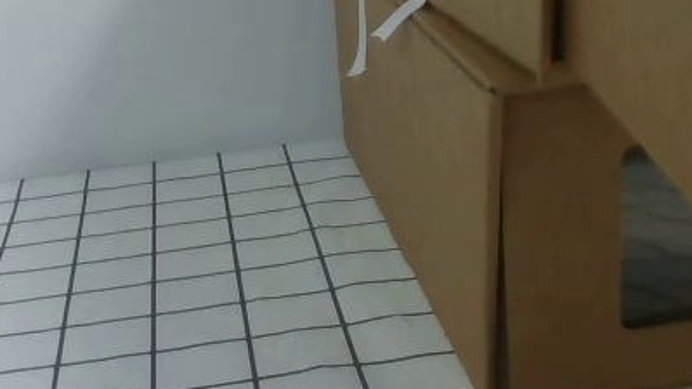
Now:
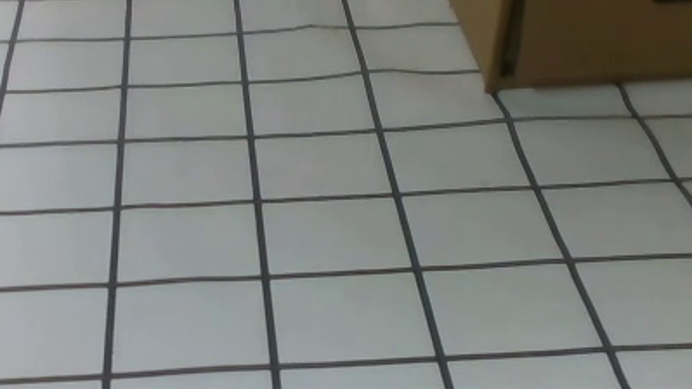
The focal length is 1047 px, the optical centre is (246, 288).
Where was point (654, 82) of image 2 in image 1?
out of view
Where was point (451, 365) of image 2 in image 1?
out of view
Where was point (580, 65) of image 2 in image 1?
[569, 387]
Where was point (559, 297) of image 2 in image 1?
out of view
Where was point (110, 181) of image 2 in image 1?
out of view
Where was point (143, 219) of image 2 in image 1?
out of view
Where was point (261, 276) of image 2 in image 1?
out of view
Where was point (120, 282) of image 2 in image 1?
out of view
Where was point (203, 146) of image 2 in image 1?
out of view
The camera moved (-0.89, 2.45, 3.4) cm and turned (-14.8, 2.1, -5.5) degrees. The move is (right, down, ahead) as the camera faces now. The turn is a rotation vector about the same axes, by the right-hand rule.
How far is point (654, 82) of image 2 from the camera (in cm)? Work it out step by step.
In image 1: out of view, so can't triangulate
Depth by eye ~ 41.3 cm
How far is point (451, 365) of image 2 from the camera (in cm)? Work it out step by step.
In image 1: out of view, so can't triangulate
Depth by eye ~ 30.0 cm
